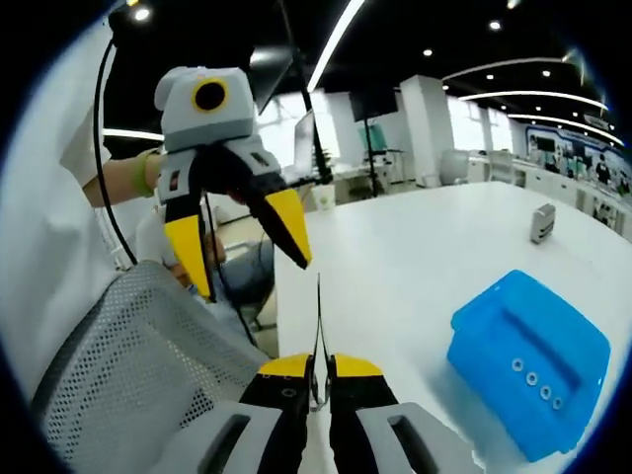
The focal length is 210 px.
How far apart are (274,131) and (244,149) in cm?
415.3

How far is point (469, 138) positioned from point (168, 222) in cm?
582.4

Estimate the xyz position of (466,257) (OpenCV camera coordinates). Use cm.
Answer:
(24.2, 0.7, 28.0)

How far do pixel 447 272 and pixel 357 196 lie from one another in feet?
8.022

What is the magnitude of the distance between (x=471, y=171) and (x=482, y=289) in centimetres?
304.0

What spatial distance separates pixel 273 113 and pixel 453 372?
174.03 inches

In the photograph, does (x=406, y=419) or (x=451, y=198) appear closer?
(x=406, y=419)

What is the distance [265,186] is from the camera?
121 mm

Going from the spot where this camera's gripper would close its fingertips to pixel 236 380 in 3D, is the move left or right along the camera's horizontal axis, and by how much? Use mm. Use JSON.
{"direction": "left", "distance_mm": 74}

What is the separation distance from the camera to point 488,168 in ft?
6.535

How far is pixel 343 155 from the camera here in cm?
387.6

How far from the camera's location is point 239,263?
0.878 meters

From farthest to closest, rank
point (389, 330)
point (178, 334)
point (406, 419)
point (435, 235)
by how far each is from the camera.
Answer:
point (435, 235), point (389, 330), point (178, 334), point (406, 419)

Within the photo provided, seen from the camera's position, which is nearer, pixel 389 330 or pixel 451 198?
pixel 389 330

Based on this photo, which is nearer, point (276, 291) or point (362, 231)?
point (276, 291)

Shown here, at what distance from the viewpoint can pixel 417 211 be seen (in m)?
0.506

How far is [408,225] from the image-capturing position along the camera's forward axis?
0.437m

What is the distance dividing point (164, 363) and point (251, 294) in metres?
0.780

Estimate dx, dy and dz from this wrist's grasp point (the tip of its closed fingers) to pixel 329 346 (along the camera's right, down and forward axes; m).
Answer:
(0.007, 0.034, 0.074)

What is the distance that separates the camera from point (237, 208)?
393.9cm

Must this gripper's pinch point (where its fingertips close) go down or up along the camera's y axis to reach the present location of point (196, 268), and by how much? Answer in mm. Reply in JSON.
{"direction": "up", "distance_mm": 54}

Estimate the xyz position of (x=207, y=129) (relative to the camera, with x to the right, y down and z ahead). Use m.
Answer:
(-0.085, -0.094, 0.122)

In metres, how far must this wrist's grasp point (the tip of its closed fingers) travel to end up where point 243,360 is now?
0.088

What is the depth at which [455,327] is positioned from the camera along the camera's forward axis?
126 millimetres

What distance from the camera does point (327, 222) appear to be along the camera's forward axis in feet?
1.814

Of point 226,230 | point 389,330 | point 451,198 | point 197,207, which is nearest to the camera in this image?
point 197,207

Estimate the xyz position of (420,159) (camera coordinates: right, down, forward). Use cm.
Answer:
(205.5, -190.0, 357.4)
